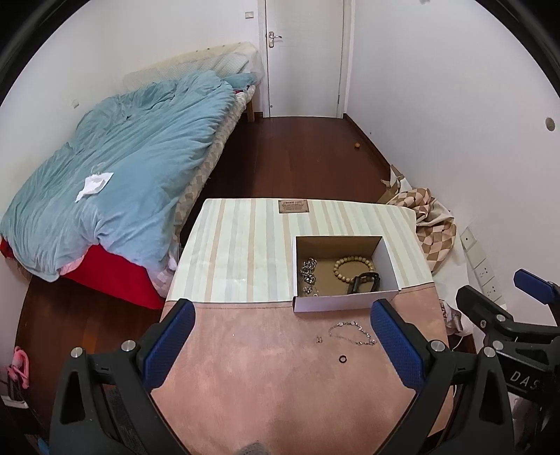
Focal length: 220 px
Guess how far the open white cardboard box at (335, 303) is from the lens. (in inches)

About 13.3 inches

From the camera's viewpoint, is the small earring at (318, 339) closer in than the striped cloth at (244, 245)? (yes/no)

Yes

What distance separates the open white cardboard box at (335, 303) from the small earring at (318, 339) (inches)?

About 2.7 inches

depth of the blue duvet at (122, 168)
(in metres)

About 0.419 metres

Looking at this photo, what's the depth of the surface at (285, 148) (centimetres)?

About 167.4 centimetres

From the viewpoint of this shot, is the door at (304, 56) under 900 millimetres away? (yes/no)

No

